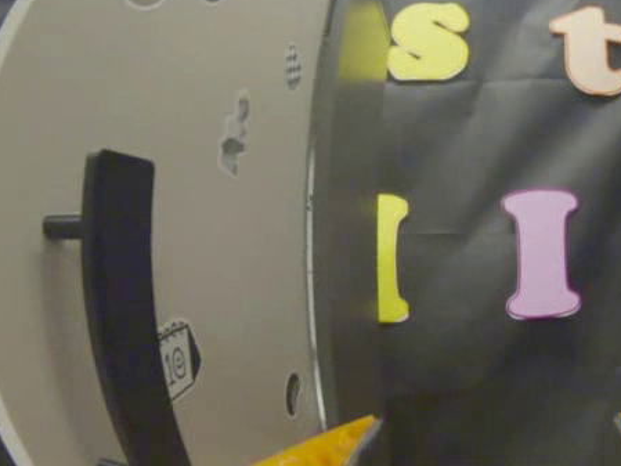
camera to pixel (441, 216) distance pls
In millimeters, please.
I'd estimate 926 millimeters.

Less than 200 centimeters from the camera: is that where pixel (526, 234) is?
Yes.

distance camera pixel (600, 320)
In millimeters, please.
The depth is 823 millimeters.

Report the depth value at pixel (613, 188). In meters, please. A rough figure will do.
Approximately 0.82 meters.

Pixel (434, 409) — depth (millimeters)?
918 millimeters from the camera.

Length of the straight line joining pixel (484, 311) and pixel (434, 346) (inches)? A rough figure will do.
approx 5 inches

